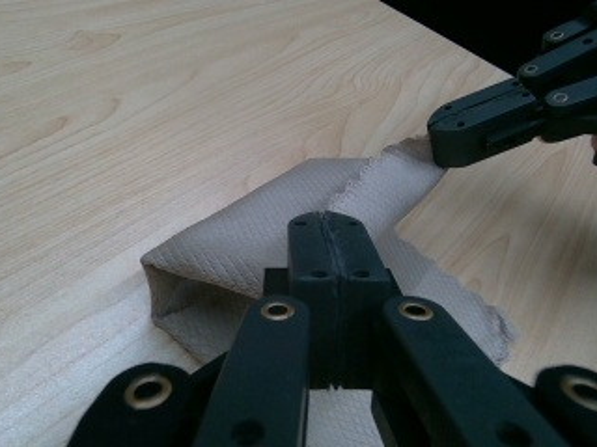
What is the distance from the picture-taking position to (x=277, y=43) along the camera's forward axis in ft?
1.092

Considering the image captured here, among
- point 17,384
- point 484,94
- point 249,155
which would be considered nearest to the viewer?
point 17,384

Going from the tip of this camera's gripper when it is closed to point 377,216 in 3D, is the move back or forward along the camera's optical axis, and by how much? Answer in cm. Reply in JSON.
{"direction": "forward", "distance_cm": 3.0}

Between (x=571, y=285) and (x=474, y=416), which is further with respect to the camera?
(x=571, y=285)

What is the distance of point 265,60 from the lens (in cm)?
31.2

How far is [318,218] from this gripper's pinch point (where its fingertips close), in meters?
0.008

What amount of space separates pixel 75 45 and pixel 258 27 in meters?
0.149

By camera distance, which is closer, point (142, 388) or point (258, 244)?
point (142, 388)

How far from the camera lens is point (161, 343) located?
0.519 ft

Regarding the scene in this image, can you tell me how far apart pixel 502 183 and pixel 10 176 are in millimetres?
301

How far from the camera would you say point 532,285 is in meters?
0.234

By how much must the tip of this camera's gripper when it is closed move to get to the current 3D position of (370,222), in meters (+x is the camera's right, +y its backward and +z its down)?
(0.019, -0.026, -0.007)

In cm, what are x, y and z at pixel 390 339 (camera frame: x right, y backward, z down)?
(1.6, -6.9, 2.0)

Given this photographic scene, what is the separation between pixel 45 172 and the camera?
0.193 meters

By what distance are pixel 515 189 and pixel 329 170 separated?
17.8 centimetres

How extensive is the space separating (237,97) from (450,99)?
0.188 m

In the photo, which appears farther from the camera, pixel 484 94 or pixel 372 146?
pixel 372 146

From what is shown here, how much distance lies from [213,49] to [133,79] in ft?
0.244

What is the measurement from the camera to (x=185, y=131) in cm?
23.8

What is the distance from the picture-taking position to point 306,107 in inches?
11.25

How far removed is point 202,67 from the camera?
0.284 metres

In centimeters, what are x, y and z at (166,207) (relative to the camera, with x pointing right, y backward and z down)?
(-6.6, -19.9, -0.8)

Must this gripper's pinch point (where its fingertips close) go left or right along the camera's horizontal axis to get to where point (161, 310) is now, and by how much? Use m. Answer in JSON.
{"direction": "left", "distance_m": 0.061}

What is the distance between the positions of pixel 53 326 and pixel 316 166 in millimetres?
127

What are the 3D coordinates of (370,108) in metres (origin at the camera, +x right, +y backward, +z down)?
(0.054, -0.306, -0.086)

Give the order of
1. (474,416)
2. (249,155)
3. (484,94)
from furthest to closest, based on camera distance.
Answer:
(249,155)
(484,94)
(474,416)

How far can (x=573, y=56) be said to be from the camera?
0.544 ft
